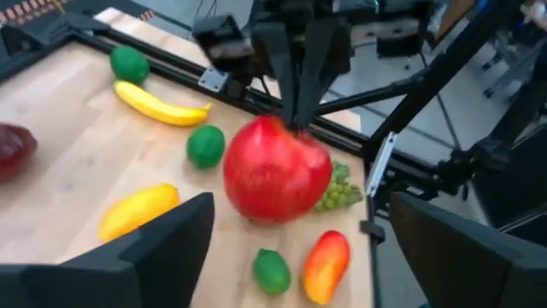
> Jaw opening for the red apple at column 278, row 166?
I'd put it at 7.2 cm.
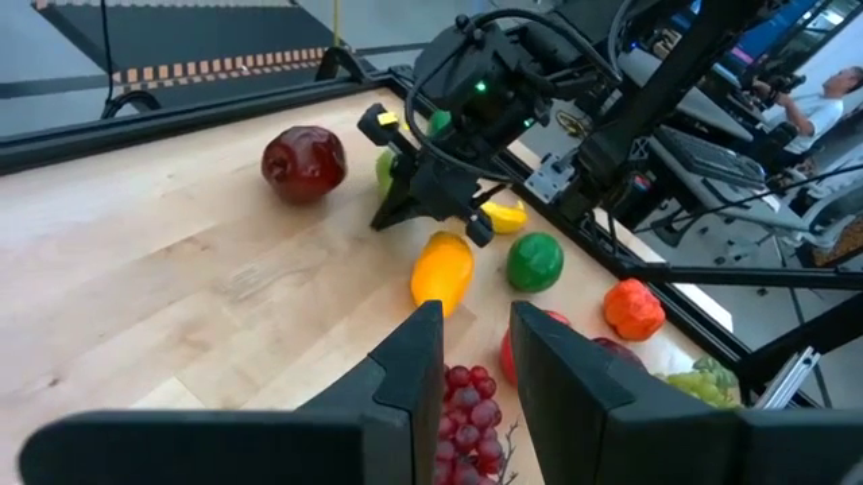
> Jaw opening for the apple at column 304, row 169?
I'd put it at 8.1 cm.
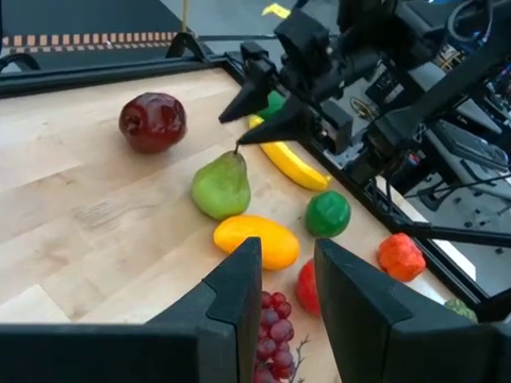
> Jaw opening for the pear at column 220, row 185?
I'd put it at 7.0 cm.
